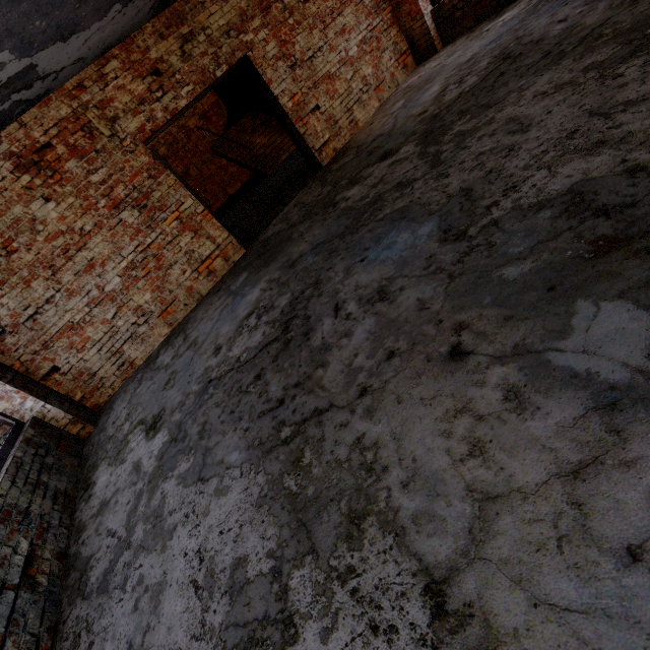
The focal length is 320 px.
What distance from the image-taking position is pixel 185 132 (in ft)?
42.7

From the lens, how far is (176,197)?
5.27m

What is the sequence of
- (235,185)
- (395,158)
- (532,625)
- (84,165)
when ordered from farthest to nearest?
(235,185), (84,165), (395,158), (532,625)

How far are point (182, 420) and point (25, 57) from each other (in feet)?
13.4

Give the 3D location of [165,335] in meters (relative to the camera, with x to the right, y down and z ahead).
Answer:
(-2.71, 0.18, 5.52)

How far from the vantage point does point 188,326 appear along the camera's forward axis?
5.11 m

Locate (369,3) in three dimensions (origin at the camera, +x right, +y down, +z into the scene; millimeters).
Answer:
(895, -6514, 6586)

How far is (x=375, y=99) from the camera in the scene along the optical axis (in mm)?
7035

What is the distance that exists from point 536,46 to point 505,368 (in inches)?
176

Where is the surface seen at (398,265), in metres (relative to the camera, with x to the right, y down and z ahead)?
(0.58, -0.47, 2.58)

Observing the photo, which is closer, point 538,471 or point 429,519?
point 538,471

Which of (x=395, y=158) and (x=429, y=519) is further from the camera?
(x=395, y=158)

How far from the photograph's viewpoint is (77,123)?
4.48 metres

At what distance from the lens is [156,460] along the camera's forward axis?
2928mm

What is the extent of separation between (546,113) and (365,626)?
3.64 meters

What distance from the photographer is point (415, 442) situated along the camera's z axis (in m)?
1.52

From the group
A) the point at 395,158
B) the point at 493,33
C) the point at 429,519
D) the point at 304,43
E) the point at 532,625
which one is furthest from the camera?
the point at 304,43

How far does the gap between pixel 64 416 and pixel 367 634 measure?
195 inches

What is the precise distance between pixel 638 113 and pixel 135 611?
430 cm

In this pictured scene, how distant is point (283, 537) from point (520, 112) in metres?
3.87

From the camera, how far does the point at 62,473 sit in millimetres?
3652

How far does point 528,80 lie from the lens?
10.9 ft

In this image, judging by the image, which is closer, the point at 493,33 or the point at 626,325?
the point at 626,325
